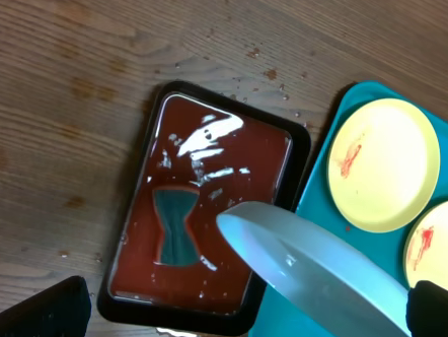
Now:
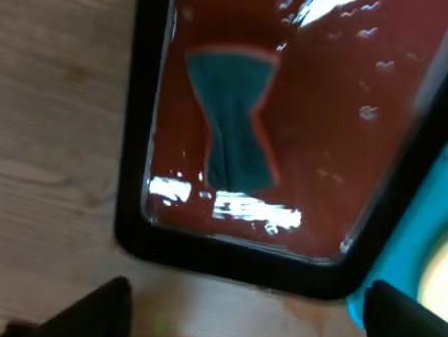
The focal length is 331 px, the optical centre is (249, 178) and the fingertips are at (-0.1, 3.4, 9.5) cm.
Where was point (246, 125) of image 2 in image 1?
[184, 225]
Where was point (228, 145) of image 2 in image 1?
[175, 238]
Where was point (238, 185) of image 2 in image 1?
[180, 260]
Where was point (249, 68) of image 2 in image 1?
[187, 196]
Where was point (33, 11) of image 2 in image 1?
[58, 167]
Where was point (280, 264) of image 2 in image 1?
[200, 316]
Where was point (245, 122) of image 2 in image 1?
[184, 223]
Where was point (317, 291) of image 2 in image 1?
[227, 332]
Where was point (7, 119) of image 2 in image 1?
[17, 231]
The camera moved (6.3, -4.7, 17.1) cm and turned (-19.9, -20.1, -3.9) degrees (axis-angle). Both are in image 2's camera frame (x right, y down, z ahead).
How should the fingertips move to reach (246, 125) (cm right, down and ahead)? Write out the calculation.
Same point in image 1: (184, 225)
Lens distortion: small
With the camera's turn undone = (184, 225) rotated by (19.9, 20.1, 3.9) degrees = (303, 107)
Disparity in x = 303 - 246 = 57 px
Pixels from centre = 303 - 249 = 54 px
Depth = (focal length * move right - pixels from centre * move ahead) / disparity = (331 * 6.3 - 54 * 17.1) / 57 = (2085.3 - 923.4) / 57 = 1161.9 / 57 = 20.4 cm
Right of the camera = (x - centre x) * depth / focal length = (246 - 249) * 20.4 / 331 = -0.2 cm
Down from the camera = (y - centre y) * depth / focal length = (125 - 178) * 20.4 / 331 = -3.3 cm
From the fingertips = (right, down, depth) - fingertips = (-0.2, -3.3, 20.4) - (-0.1, 3.4, 9.5) = (-0.1, -6.7, 10.9) cm
Between the fingers? no
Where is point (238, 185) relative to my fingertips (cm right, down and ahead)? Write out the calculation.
Same point in image 1: (180, 260)
Lens distortion: small
With the camera's turn undone = (180, 260) rotated by (19.9, 20.1, 3.9) degrees = (297, 141)
Disparity in x = 297 - 238 = 59 px
Pixels from centre = 297 - 249 = 48 px
Depth = (focal length * move right - pixels from centre * move ahead) / disparity = (331 * 6.3 - 48 * 17.1) / 59 = (2085.3 - 820.8) / 59 = 1264.5 / 59 = 21.4 cm
Right of the camera = (x - centre x) * depth / focal length = (238 - 249) * 21.4 / 331 = -0.7 cm
Down from the camera = (y - centre y) * depth / focal length = (185 - 178) * 21.4 / 331 = 0.5 cm
From the fingertips = (right, down, depth) - fingertips = (-0.7, 0.5, 21.4) - (-0.1, 3.4, 9.5) = (-0.6, -2.9, 11.9) cm
Between the fingers? no
